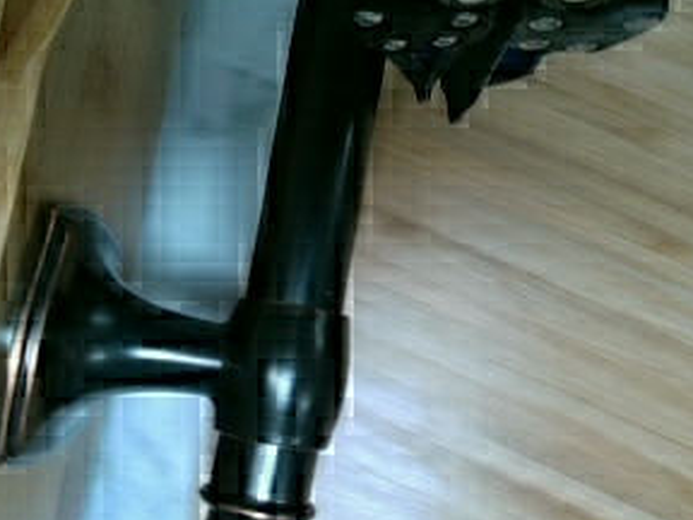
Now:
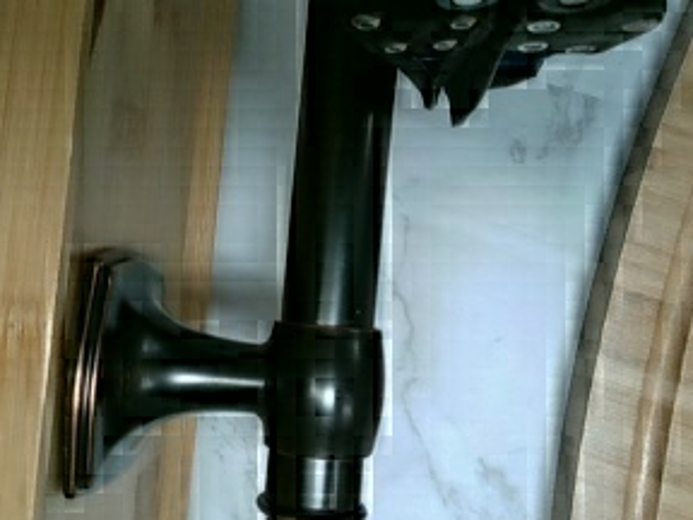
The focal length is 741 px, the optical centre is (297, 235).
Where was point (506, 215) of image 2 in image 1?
[187, 192]
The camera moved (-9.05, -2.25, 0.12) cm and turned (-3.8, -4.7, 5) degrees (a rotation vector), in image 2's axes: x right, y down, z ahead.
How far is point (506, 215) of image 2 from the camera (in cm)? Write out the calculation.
Same point in image 1: (187, 192)
Lens distortion: small
Without the rotation = (187, 192) rotated by (3.8, 4.7, -5) degrees = (243, 150)
Parallax in x = 243 - 506 = -263 px
Pixels from centre = 243 - 297 = -54 px
Depth = (focal length * move right - pixels from centre * move ahead) / parallax = (741 * (-9.05) - (-54) * 0.12) / (-263) = (-6706.05 - (-6.48)) / (-263) = -6699.57 / (-263) = 25.5 cm
